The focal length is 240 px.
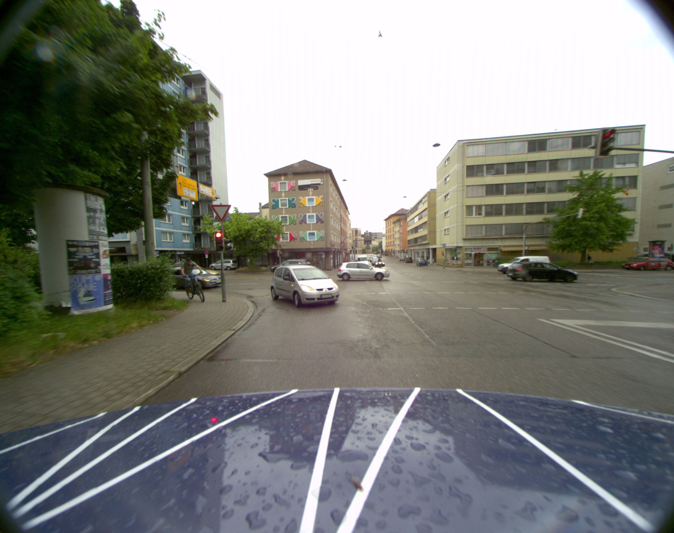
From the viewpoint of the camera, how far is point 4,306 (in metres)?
4.05

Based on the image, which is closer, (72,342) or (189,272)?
(72,342)

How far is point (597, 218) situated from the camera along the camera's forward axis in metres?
31.1

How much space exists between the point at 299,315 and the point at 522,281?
17.1m

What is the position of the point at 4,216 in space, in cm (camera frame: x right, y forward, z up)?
(-706, 508, 106)

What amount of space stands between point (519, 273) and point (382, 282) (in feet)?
32.2

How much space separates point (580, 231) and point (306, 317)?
3762cm

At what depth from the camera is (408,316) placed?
7149 mm

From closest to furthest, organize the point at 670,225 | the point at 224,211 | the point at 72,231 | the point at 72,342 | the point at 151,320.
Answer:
1. the point at 72,342
2. the point at 72,231
3. the point at 151,320
4. the point at 224,211
5. the point at 670,225

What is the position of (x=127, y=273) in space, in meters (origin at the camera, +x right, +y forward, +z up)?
(-6.80, 7.75, -0.23)

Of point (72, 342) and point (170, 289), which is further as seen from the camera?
point (170, 289)

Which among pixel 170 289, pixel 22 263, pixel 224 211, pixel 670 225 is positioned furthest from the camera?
pixel 670 225

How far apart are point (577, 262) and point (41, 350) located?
146 feet

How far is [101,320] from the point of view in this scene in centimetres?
598

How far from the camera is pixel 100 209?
639 cm

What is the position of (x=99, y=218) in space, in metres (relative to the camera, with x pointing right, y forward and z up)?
(-6.20, 6.25, 1.26)

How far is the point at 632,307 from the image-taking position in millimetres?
8303

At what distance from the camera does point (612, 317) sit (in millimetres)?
6775

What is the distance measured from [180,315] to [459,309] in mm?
9365

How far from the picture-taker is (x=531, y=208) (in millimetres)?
35729

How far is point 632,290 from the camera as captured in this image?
12336 millimetres

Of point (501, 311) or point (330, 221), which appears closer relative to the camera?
point (501, 311)

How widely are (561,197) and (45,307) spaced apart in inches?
1967
